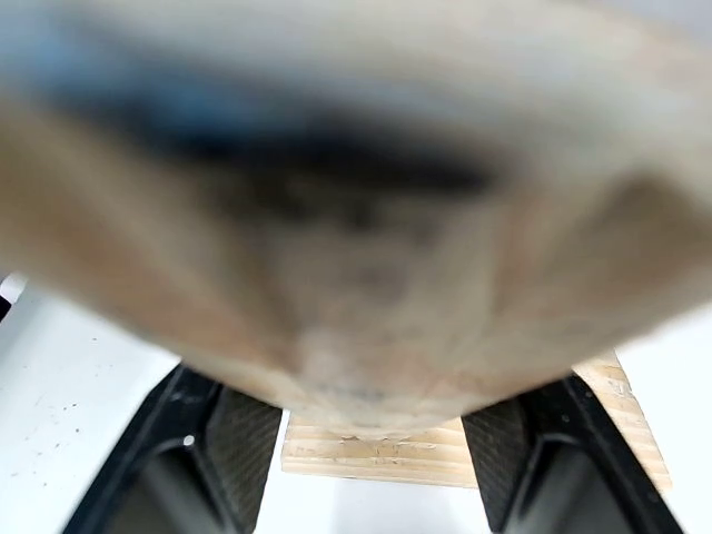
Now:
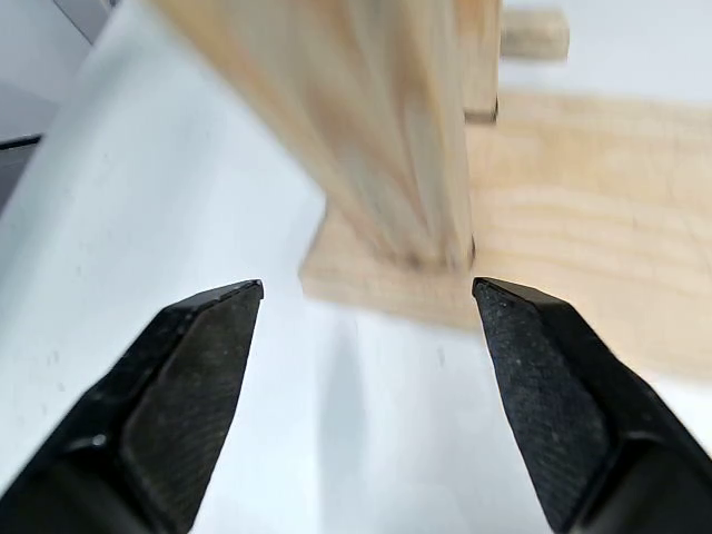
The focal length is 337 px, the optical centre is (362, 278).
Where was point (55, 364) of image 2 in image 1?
[60, 405]
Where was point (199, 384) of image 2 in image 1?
on the gripper
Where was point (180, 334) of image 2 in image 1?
on the gripper
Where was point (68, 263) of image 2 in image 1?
[80, 325]
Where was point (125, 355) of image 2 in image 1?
on the gripper
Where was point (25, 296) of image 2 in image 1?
[38, 348]
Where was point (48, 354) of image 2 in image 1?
[55, 397]
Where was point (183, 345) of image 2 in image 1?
on the gripper
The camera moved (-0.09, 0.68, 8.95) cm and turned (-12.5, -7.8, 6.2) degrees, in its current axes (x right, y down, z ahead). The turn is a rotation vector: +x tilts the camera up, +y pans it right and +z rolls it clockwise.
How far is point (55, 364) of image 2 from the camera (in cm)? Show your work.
In image 1: (60, 405)
Lens distortion: small
Corrected for the turn = (60, 405) rotated by (12.5, 7.8, -6.2) degrees = (157, 343)
Parallax in x = 157 - 55 = 102 px
Pixels from centre = 157 - 362 = -205 px
Depth = (focal length * move right - pixels from centre * move ahead) / parallax = (337 * (-0.09) - (-205) * 8.95) / 102 = (-30.33 - (-1834.75)) / 102 = 1804.42 / 102 = 17.7 cm
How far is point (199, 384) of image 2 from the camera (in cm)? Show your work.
In image 1: it moves with the camera, so can't triangulate
Depth by eye ≈ 6.6 cm
